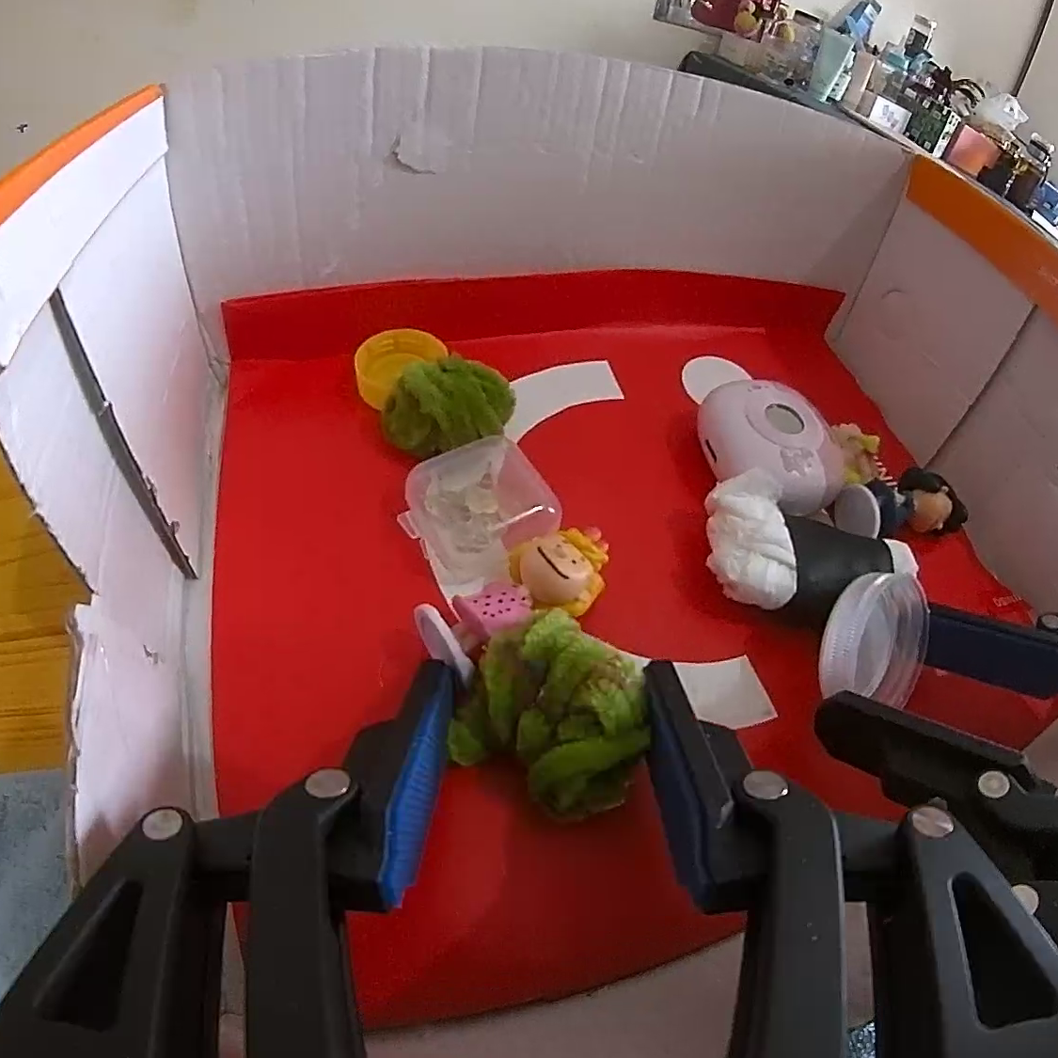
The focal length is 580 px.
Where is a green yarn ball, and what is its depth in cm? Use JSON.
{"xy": [452, 402], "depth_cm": 15.0}
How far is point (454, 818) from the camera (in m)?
0.110
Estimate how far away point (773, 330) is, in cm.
23.5
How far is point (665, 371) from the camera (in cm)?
21.0
